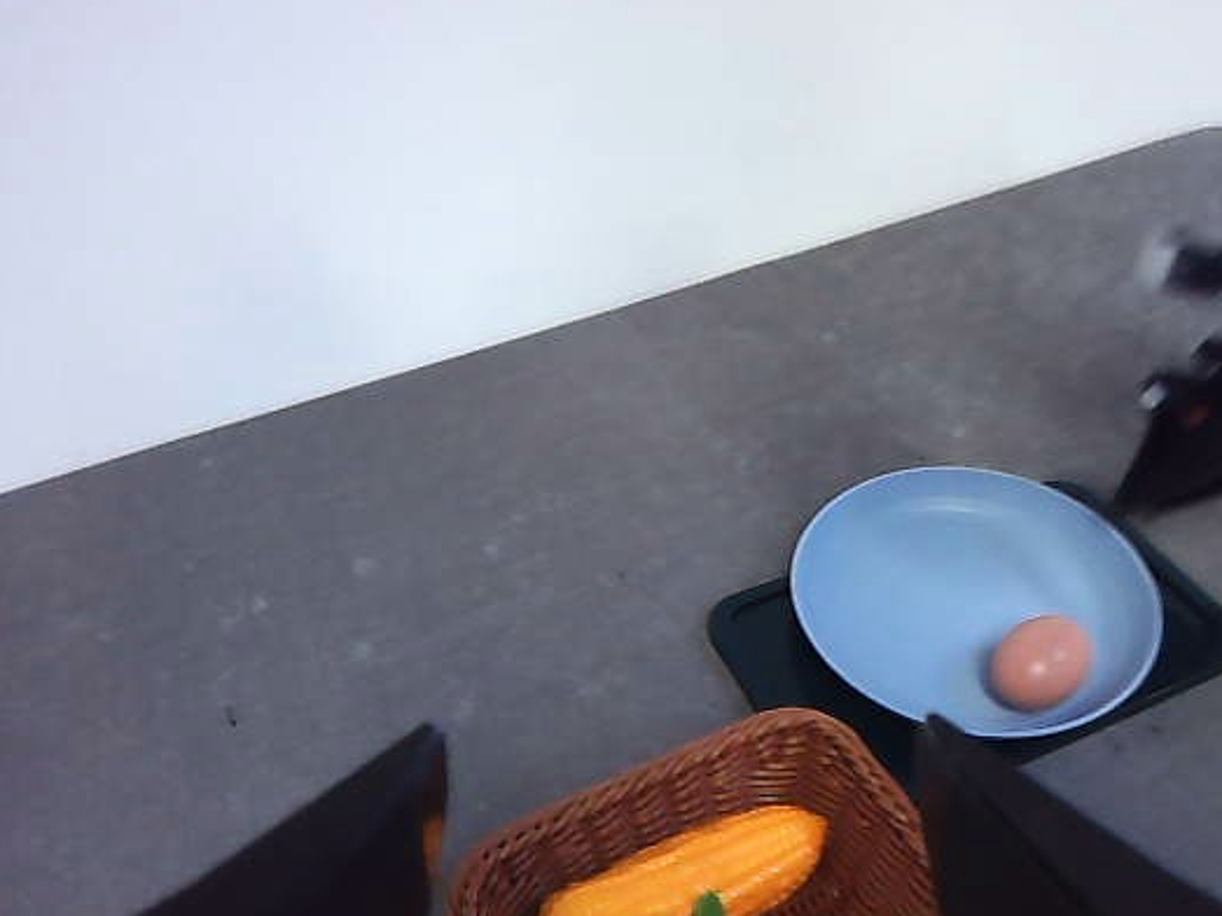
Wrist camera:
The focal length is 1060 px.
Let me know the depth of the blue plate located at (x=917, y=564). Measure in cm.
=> 65.9 centimetres
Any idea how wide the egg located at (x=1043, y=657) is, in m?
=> 0.059 metres
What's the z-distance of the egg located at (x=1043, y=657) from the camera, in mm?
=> 567 millimetres
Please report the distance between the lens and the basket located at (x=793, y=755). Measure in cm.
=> 50.4 centimetres
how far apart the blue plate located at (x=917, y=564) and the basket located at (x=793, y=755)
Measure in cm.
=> 19.7 centimetres
